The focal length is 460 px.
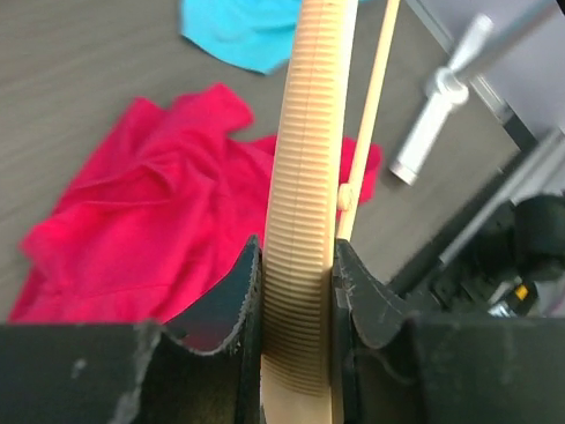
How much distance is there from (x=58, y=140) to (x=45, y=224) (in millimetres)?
99

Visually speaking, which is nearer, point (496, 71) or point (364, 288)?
point (364, 288)

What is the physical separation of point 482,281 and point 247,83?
0.37m

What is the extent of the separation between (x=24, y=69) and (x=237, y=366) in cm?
48.1

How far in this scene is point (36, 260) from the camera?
37.2cm

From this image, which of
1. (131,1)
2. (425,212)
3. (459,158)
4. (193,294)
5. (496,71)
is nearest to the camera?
(193,294)

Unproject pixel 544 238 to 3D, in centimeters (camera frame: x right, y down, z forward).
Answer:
(26.5, 2.7, 44.0)

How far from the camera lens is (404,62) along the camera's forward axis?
64.1cm

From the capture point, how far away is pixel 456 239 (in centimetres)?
57.2

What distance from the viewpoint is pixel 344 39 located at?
0.345 feet

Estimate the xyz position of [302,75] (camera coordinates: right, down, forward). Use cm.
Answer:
(0.5, -3.2, 10.6)

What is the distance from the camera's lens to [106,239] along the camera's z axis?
1.247ft

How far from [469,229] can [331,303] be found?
52.8 centimetres

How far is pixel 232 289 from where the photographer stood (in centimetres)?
10.2

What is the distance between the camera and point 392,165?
0.56 meters

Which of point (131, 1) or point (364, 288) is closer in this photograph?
point (364, 288)

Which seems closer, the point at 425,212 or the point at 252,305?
the point at 252,305

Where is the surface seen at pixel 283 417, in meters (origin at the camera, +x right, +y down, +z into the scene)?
(0.000, 0.053, 0.118)

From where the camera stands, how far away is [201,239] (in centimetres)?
41.8

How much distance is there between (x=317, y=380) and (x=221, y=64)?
0.47m

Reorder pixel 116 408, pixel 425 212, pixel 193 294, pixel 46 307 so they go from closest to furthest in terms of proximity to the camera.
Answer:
pixel 116 408 → pixel 46 307 → pixel 193 294 → pixel 425 212

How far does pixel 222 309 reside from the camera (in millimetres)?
90

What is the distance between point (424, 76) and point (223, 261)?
1.380 feet
